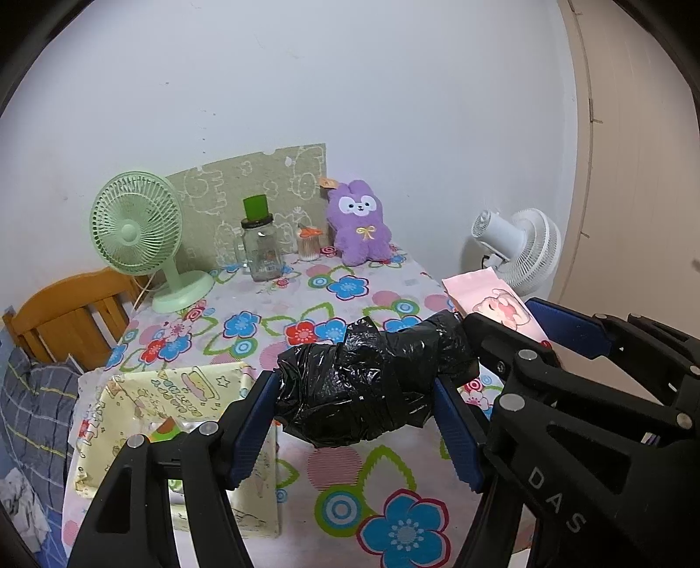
- please estimate depth for the small orange-topped jar near (x=309, y=245)
- roughly 631 millimetres
- depth of the pack near (x=495, y=302)
- roughly 127 millimetres
- Find the depth of the flowered table near (x=271, y=323).
- roughly 449 millimetres
- If I'm looking through this camera, how far away is the purple plush bunny near (x=361, y=227)?
- roughly 589 millimetres
- Going by depth from the camera, is the green lid near (x=256, y=207) the nearer one relative to the green desk fan near (x=140, y=232)? Answer yes or no.
- no
- camera to the surface at (x=280, y=277) distance pls
- roughly 590 millimetres
- Estimate how far from the lens the surface at (x=320, y=357) is.
- roughly 112 millimetres
- Tell me the distance from the camera to the surface at (x=173, y=376).
- roughly 229 millimetres
